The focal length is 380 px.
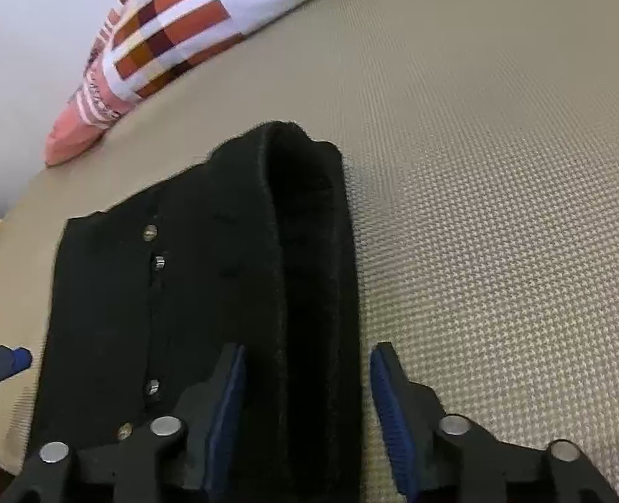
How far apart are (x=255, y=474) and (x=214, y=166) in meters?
0.127

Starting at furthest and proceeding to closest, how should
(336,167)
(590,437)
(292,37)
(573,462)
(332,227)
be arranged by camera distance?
(292,37)
(336,167)
(332,227)
(590,437)
(573,462)

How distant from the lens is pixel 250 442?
0.112 m

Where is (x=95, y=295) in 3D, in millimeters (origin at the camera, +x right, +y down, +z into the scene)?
(-136, 28, 216)

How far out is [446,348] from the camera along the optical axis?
5.48 inches

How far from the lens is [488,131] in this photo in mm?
181

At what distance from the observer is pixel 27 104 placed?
656 mm

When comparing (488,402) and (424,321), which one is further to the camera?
(424,321)

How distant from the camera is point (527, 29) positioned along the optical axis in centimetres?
20.6

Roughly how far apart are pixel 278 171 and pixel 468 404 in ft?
0.424

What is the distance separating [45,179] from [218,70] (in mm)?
479

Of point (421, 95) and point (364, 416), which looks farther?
point (421, 95)

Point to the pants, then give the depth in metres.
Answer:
(208, 305), 0.150 metres

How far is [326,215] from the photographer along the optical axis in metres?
0.175

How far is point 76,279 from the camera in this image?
237 millimetres

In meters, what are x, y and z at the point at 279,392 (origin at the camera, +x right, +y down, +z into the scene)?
(-0.009, 0.044, 0.113)

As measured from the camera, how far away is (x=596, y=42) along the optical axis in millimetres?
171

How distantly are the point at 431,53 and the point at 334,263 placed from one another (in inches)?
7.12
